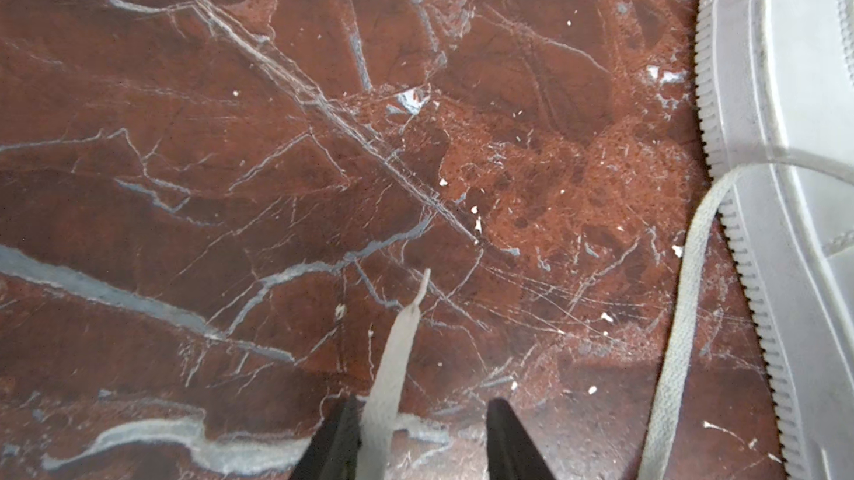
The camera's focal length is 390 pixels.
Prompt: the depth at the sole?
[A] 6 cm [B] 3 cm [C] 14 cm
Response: [C]

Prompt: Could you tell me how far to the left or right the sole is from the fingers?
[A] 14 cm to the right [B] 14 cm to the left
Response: [A]

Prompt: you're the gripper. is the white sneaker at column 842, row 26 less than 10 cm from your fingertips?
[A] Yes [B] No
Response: [B]

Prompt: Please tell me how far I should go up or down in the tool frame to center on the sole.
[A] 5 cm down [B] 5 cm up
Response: [A]

